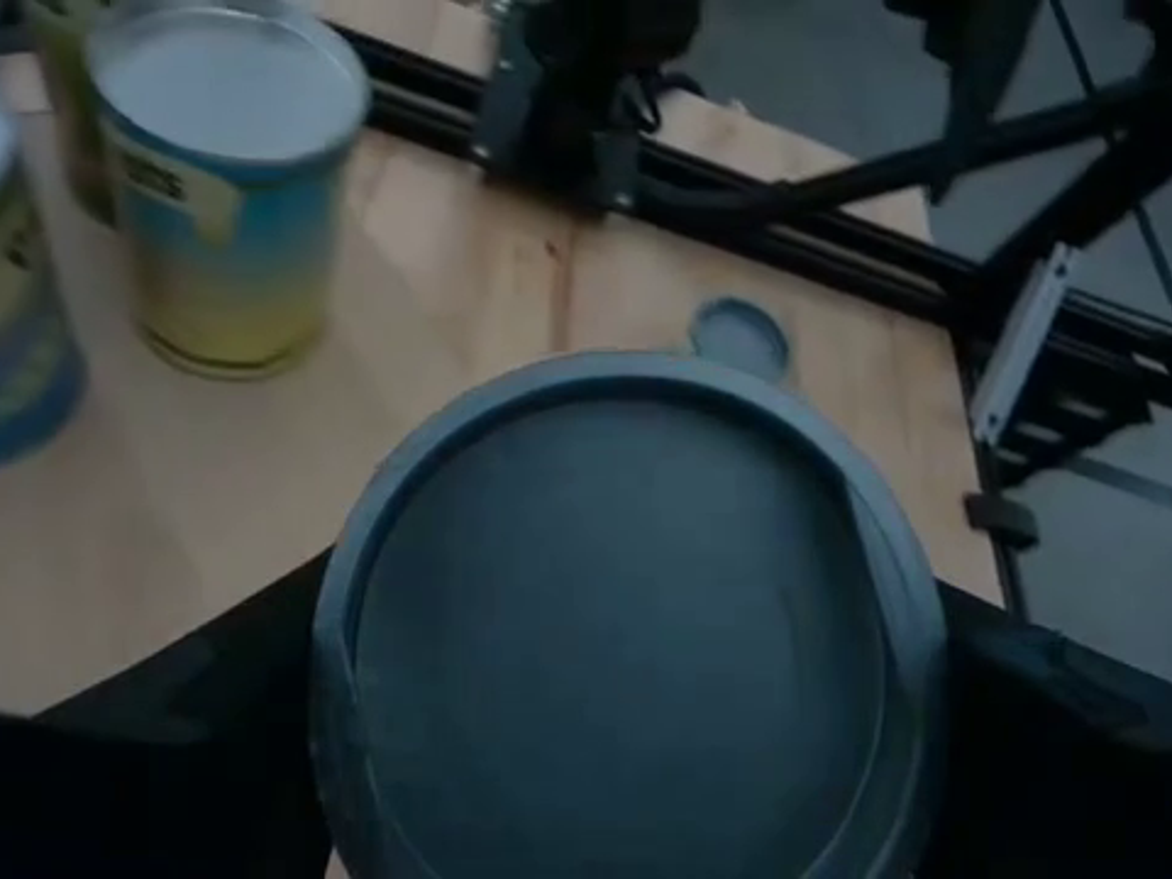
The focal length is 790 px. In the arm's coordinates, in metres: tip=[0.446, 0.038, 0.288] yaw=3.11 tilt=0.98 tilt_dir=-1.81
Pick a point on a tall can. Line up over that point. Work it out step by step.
Tall can: at (233, 89)
Going straight down, the gripper lands at: (618, 585)
Error right in the picture ≈ -0.083 m
Error up in the picture ≈ 0.142 m
Picture right, in the arm's axes = (cos(yaw), sin(yaw)) = (cos(3.11), sin(3.11)) = (-1.000, 0.032)
Picture up, in the arm's axes = (-sin(yaw), cos(yaw)) = (-0.032, -1.000)
Move = error right × picture right + error up × picture up = -0.083 × (-1.000, 0.032) + 0.142 × (-0.032, -1.000) = (0.078, -0.145) m
Goal = tip + move = (0.446, 0.038) + (0.078, -0.145) = (0.524, -0.107) m
Distance to move = √(0.078² + (-0.145)²) = 0.165 m
Lined up before the move (within 0.02 m)? 0.165 ≥ 0.02, so no
